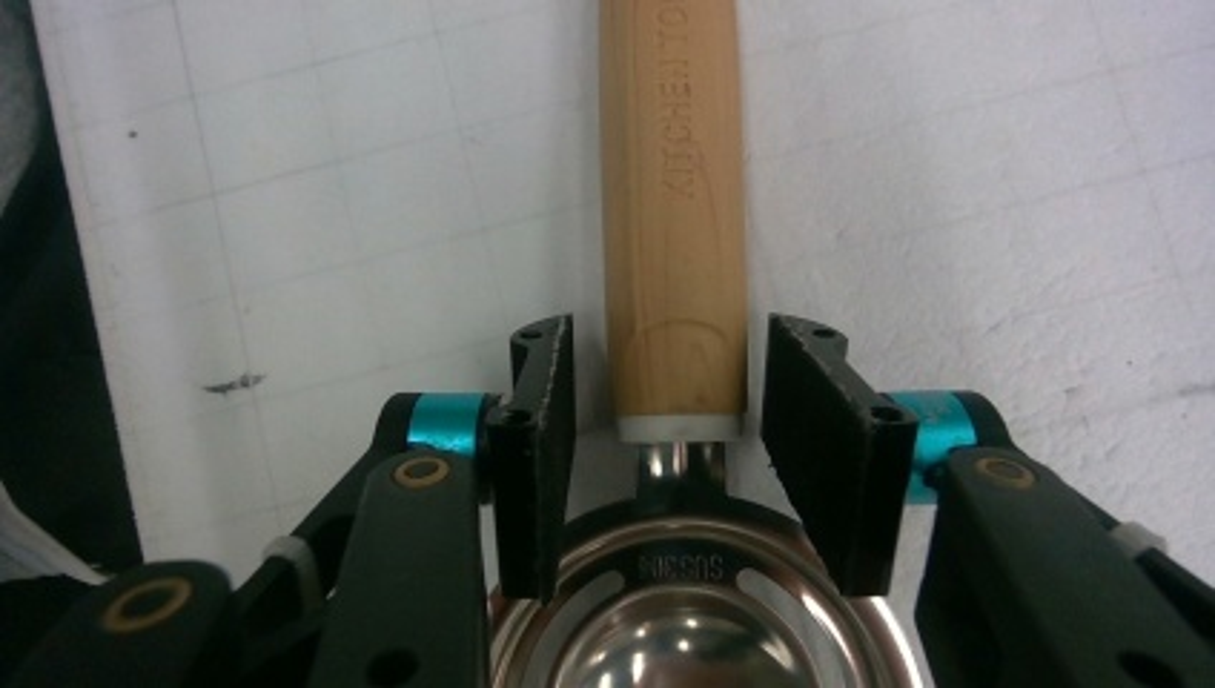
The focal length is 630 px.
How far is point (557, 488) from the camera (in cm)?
7.5
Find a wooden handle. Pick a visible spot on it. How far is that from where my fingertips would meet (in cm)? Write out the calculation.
Where the fingertips would meet: pixel (656, 379), depth ≈ 11.2 cm
Wooden handle: pixel (674, 202), depth ≈ 9.6 cm
Forward = object depth − fingertip depth = 9.6 − 11.2 = -1.6 cm
Right of the fingertips ≈ 0.2 cm
Down from the fingertips ≈ -2.8 cm
Distance = √(forward² + right² + down²) = √((-1.6)² + 0.2² + (-2.8)²) = 3.2 cm
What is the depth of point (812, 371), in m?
0.077
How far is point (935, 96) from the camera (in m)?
0.113
